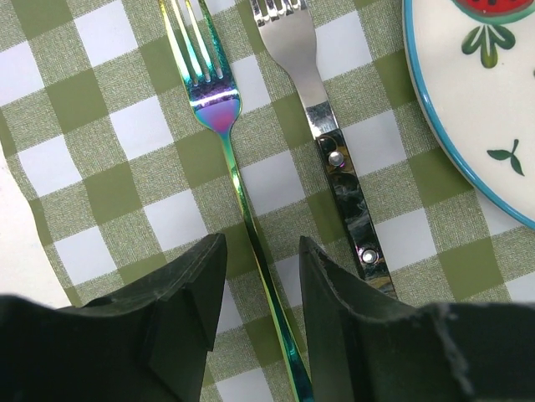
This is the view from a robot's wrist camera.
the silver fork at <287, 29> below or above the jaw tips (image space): Above.
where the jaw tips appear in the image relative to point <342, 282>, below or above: Above.
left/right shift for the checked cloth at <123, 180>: Left: 68 mm.
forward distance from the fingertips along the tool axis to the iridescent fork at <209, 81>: 57 mm.
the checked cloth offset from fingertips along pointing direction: 26 mm.
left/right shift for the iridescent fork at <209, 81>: Left: 25 mm.
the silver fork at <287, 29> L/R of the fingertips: Right.
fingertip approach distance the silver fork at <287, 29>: 73 mm.
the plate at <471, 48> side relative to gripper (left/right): Right.
